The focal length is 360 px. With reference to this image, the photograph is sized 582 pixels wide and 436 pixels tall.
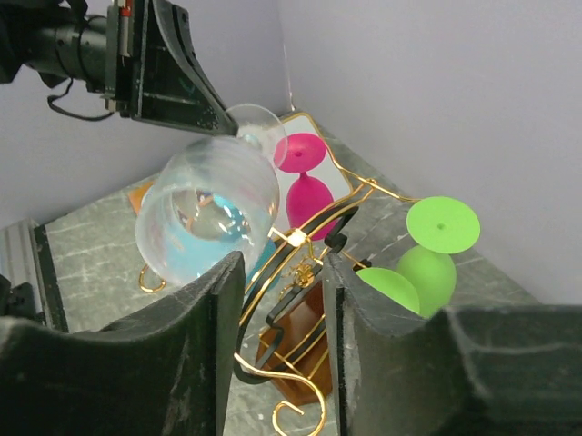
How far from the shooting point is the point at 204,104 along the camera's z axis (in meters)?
0.292

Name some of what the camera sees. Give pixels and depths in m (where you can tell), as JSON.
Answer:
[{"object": "rack", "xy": [301, 263], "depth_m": 0.407}, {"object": "bowl", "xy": [207, 209]}]

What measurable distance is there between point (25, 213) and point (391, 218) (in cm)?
82.1

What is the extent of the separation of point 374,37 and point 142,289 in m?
0.636

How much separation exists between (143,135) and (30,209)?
0.997 feet

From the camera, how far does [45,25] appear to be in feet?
0.965

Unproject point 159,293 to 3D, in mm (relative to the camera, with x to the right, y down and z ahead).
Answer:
(-261, 148, 673)

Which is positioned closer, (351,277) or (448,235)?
(351,277)

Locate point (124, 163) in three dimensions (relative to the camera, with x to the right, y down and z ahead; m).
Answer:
(-0.425, -0.126, 0.869)

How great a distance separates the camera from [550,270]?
0.555m

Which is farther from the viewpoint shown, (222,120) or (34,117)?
(34,117)

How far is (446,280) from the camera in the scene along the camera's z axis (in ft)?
1.416

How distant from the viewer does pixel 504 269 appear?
63.9 centimetres

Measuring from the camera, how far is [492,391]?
0.030m

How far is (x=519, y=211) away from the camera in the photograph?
0.553 meters

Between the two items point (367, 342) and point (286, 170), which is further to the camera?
point (286, 170)

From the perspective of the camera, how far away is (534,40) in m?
0.419

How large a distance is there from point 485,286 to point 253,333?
414mm
